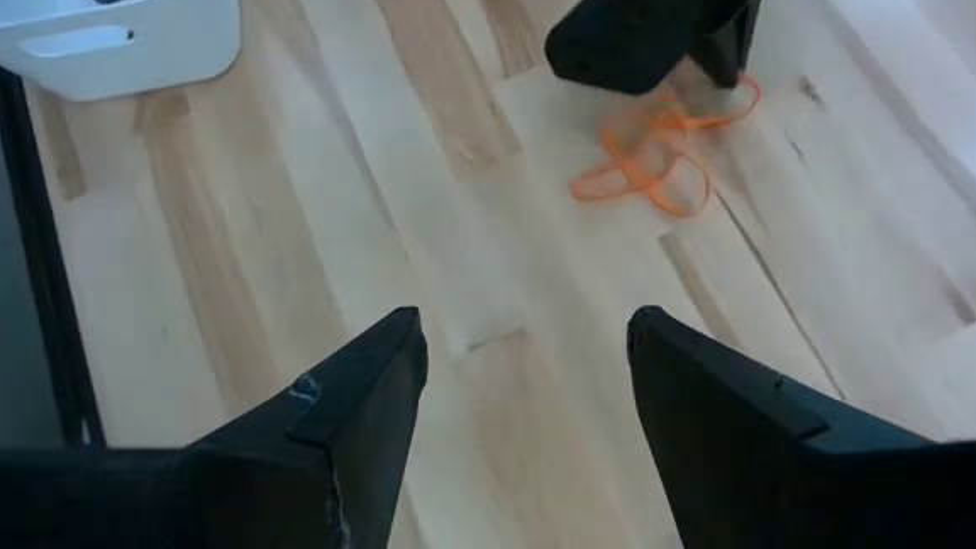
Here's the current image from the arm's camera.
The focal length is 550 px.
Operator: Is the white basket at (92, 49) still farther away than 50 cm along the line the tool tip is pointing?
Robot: nope
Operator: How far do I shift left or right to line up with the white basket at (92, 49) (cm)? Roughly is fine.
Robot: 23 cm left
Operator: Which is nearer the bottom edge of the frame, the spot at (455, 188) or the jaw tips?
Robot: the jaw tips
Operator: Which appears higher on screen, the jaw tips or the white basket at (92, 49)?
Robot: the white basket at (92, 49)
